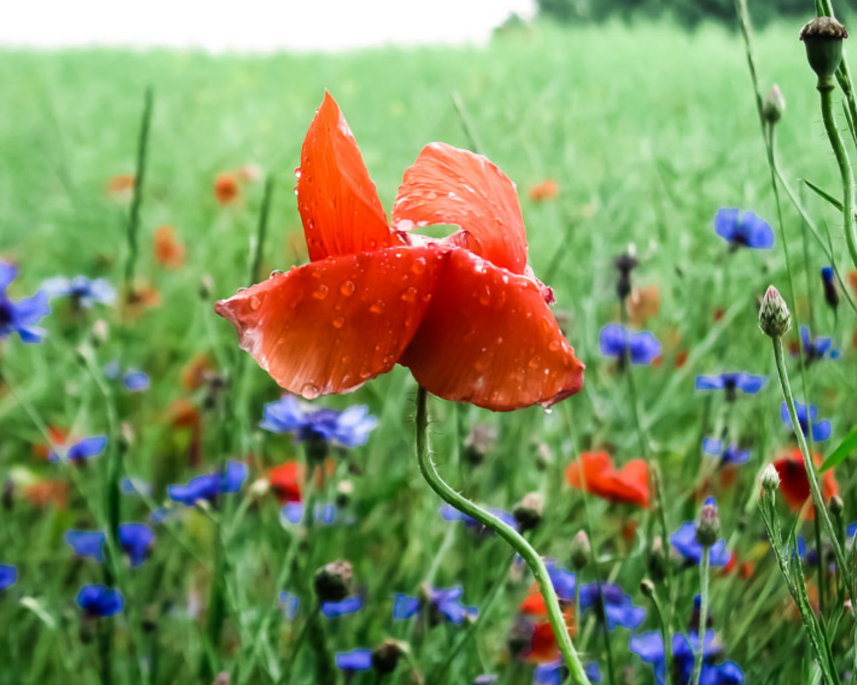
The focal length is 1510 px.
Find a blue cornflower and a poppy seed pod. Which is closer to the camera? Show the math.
Blue cornflower: at (319, 422), depth ≈ 49.1 cm
Poppy seed pod: at (823, 47), depth ≈ 31.2 cm
Depths: 31.2 < 49.1
Closer to the camera: poppy seed pod
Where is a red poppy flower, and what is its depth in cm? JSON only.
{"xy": [408, 284], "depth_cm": 28.4}
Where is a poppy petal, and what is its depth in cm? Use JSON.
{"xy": [336, 317], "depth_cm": 28.5}
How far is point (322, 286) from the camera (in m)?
0.286
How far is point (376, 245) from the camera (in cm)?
29.3
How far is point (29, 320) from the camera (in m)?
0.567
